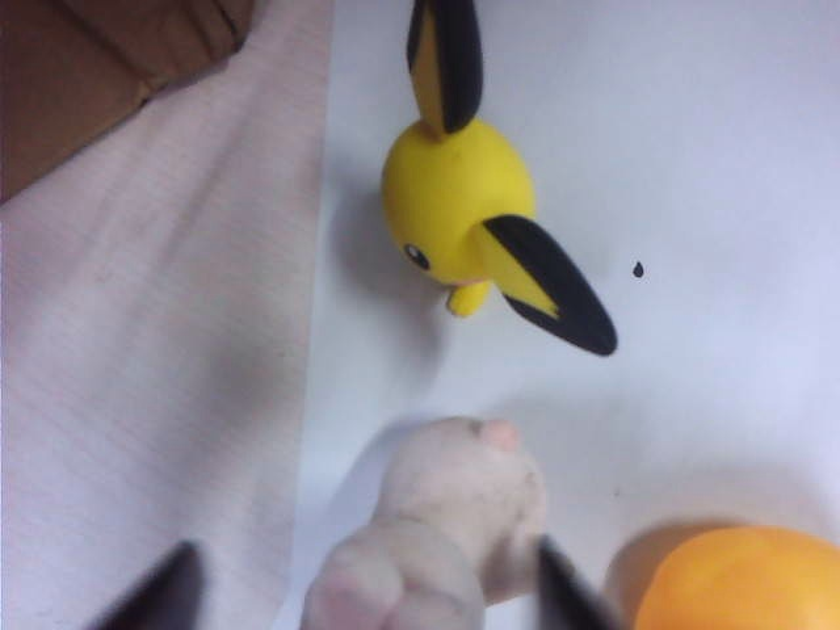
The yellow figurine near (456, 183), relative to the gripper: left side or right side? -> Right
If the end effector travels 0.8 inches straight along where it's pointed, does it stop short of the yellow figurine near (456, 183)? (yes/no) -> Yes
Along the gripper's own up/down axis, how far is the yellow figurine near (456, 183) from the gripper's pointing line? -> 1.9 inches up
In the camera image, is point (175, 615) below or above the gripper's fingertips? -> Below
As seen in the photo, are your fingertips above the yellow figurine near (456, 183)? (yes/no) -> No
